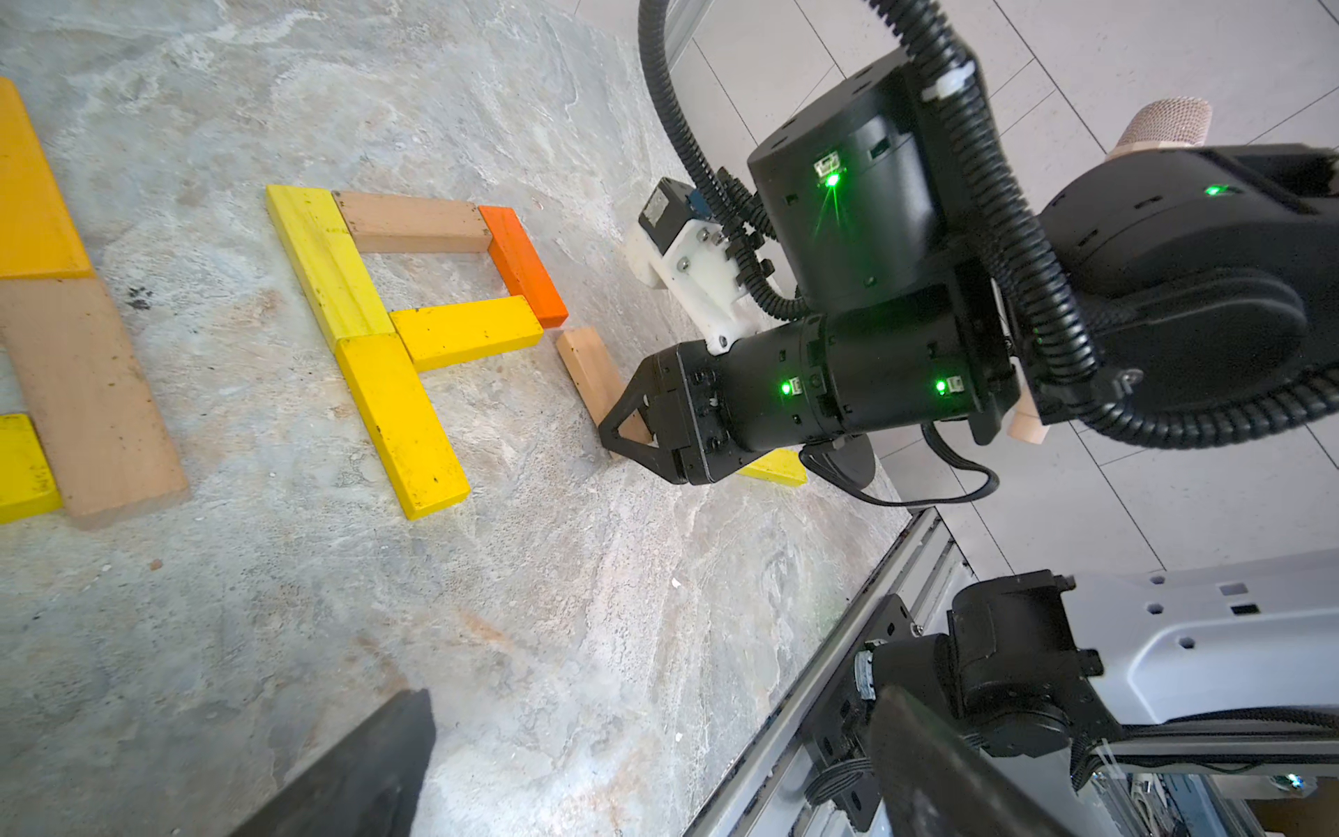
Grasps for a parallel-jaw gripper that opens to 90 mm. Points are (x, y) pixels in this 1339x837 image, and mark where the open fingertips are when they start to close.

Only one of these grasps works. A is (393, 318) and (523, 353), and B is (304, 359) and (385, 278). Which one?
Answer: B

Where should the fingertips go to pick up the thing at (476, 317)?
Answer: [[433, 294], [476, 383]]

